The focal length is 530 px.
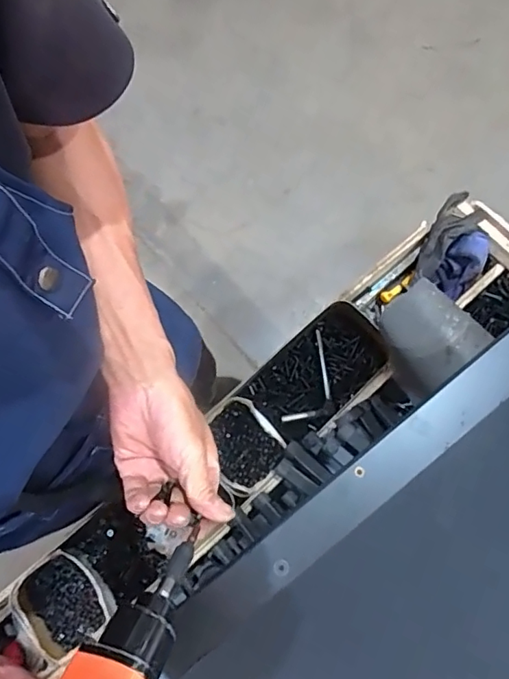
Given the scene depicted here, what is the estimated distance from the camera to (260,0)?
1785mm

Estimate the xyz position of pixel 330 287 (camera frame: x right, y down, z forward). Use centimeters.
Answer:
(21.5, -14.9, 151.1)

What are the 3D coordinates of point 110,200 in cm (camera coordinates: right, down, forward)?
(-11.6, -11.1, 42.7)

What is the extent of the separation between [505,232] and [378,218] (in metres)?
0.719

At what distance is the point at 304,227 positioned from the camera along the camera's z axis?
5.173ft

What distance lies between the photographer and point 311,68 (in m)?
1.677

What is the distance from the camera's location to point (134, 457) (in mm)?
435

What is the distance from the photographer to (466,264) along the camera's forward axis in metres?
0.891

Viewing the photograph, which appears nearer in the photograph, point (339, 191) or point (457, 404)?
point (457, 404)

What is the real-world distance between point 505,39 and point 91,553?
1845 mm

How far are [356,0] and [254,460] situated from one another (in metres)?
1.655

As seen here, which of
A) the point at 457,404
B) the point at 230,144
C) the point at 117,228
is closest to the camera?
the point at 117,228

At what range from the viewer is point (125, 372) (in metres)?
0.426

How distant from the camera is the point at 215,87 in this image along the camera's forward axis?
1.708 metres

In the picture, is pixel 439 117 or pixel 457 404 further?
pixel 439 117

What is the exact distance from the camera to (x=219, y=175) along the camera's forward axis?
1.613 meters

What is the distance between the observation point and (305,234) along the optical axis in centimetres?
157.0

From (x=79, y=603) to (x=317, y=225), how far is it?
118.0 centimetres

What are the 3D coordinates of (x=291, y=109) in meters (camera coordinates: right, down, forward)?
(0.117, -0.720, 1.669)

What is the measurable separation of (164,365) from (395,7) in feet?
5.805

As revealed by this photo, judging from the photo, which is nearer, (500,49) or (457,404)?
(457,404)

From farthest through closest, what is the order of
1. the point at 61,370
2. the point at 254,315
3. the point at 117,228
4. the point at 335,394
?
the point at 254,315
the point at 335,394
the point at 117,228
the point at 61,370

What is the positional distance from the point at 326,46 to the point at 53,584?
1.698 meters
